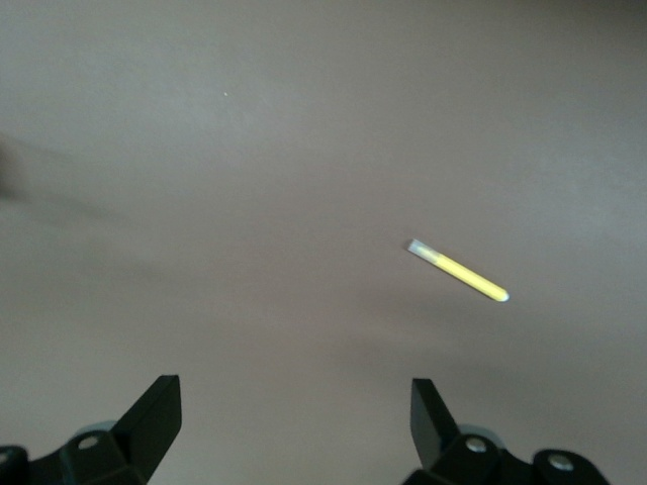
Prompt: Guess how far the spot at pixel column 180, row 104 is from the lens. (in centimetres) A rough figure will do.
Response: Close to 46 centimetres.

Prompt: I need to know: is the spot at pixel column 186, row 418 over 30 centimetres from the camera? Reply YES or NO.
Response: YES

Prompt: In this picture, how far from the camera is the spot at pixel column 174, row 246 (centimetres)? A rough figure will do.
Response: Depth: 49 centimetres.

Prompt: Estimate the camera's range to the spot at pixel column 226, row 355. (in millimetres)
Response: Looks like 508 millimetres.

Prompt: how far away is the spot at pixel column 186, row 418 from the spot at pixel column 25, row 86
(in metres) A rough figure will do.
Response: Estimated: 0.46 metres.

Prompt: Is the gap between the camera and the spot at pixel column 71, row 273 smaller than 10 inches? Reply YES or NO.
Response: NO

